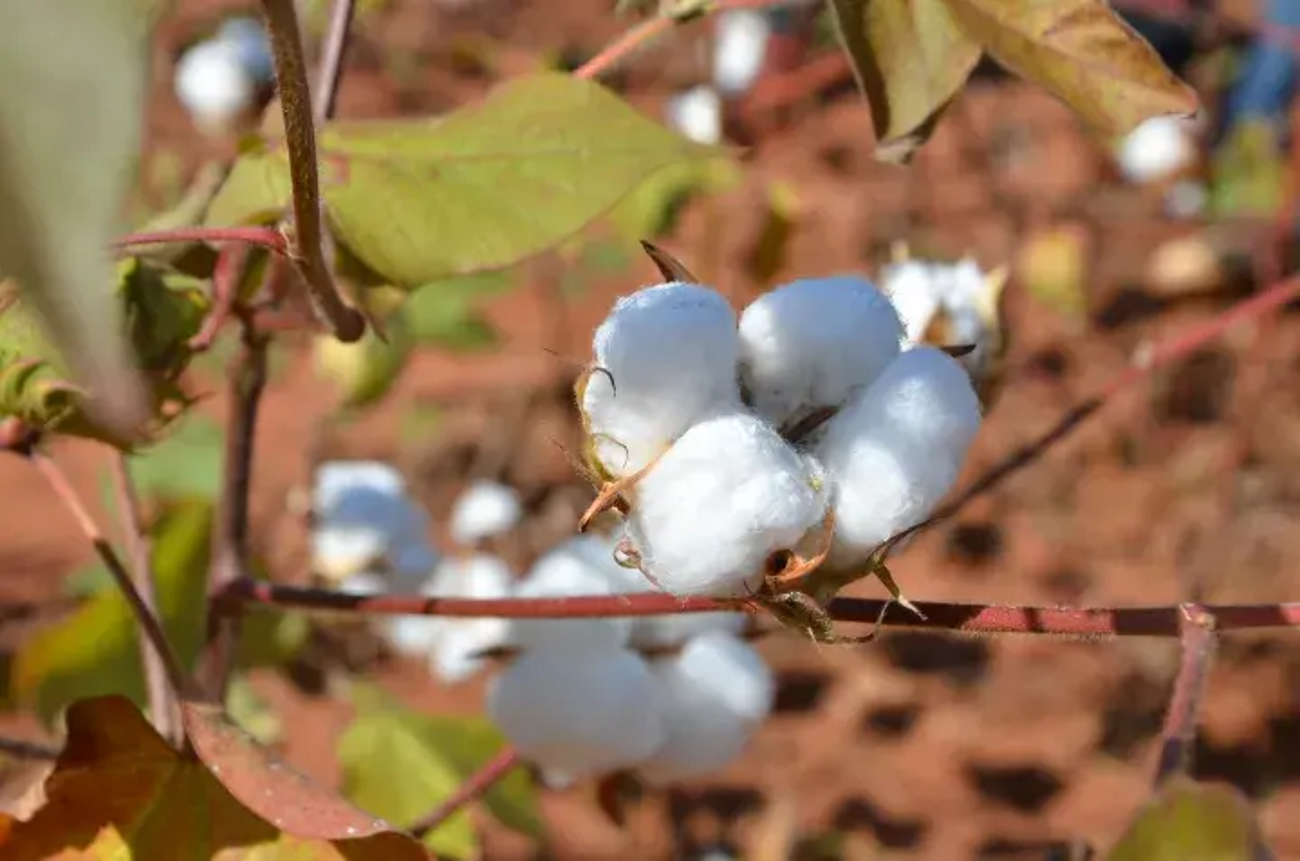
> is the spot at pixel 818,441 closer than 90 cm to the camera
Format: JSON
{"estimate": true}
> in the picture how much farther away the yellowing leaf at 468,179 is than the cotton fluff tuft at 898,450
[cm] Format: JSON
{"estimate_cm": 8.0}
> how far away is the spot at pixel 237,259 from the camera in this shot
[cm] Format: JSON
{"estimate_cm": 47.5}
